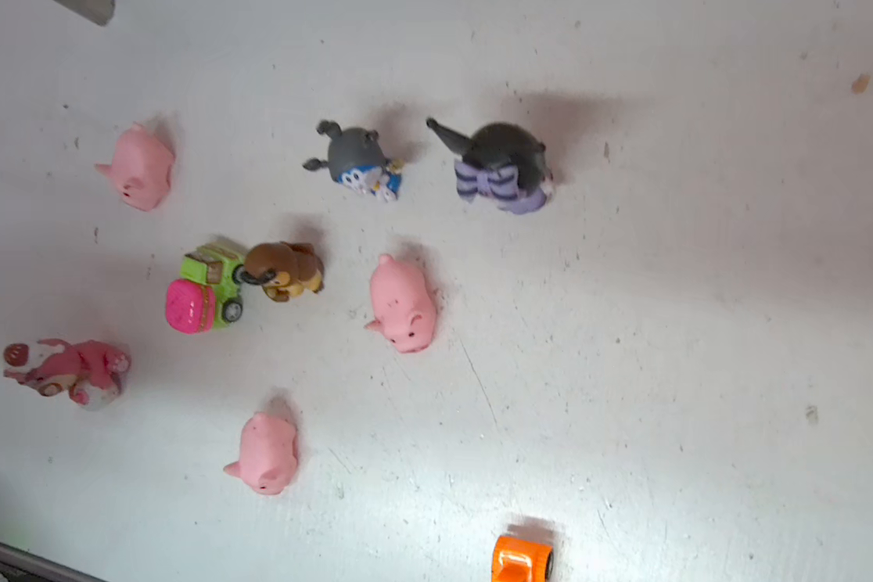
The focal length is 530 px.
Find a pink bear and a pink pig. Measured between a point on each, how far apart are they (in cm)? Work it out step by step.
Pink bear: pixel (54, 366), depth ≈ 33.4 cm
Pink pig: pixel (398, 284), depth ≈ 28.1 cm
Difference across the image ≈ 23.2 cm
Depth difference = 33.4 - 28.1 = 5.3 cm
Straight-line distance = √(difference across the image² + depth difference²) = √(23.2² + 5.3²) = 23.8 cm
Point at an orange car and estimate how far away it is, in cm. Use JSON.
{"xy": [523, 562], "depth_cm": 27.2}
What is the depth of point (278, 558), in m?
0.341
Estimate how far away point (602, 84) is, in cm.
26.9
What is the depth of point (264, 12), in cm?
33.0
